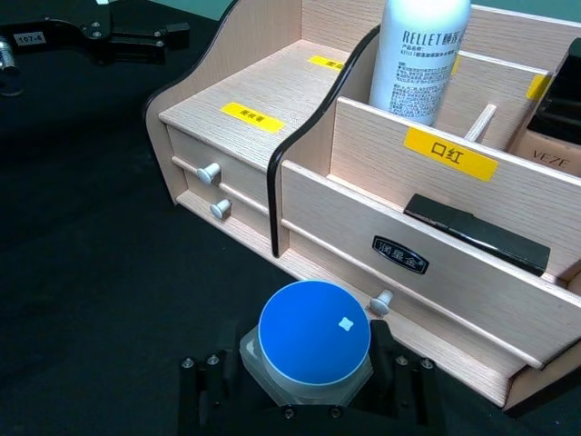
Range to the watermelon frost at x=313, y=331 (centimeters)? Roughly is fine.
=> Roughly 17 cm
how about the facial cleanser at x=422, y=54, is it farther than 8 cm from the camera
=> Yes
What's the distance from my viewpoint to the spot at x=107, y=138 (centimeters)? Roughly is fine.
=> Roughly 38 cm
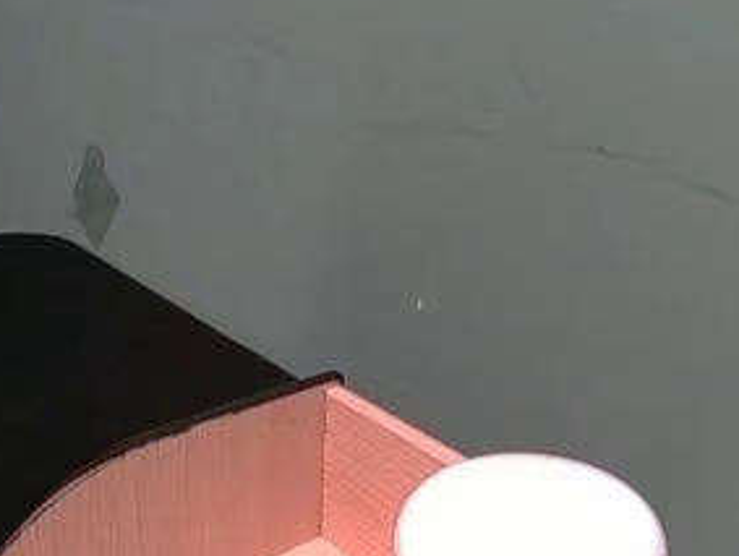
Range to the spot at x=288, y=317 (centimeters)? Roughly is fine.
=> Roughly 62 cm
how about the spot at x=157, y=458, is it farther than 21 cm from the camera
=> Yes
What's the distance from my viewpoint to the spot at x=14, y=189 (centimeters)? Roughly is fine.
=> Roughly 88 cm
